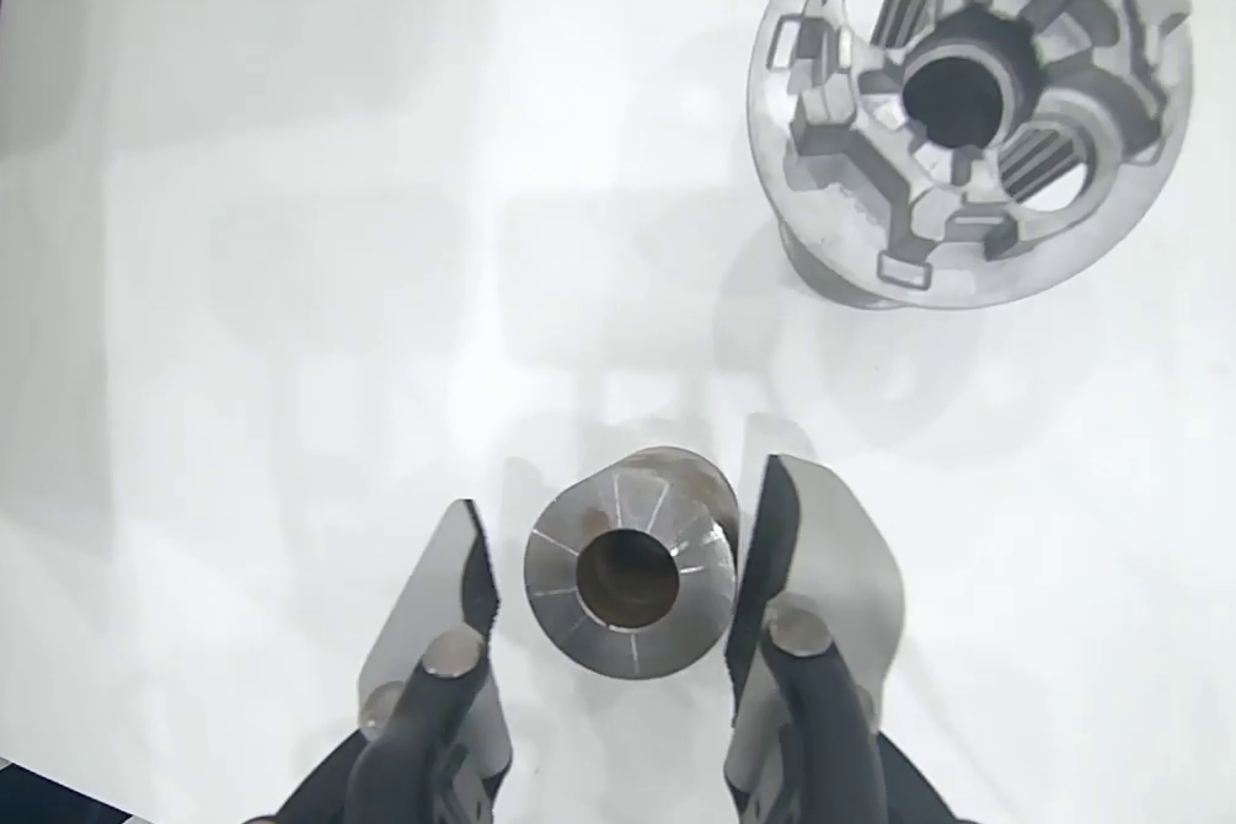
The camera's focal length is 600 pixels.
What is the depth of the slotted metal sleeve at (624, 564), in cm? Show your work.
True span ≈ 3.7 cm
Endpoints: (524, 564), (736, 564)
Span in pixels = 736 - 524 = 212 px
Distance from the camera = focal length · true span / span in pixels = 600 · 3.7 / 212 = 10.5 cm
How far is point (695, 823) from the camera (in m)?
0.166
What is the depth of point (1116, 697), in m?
0.136
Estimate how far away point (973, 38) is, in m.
0.075
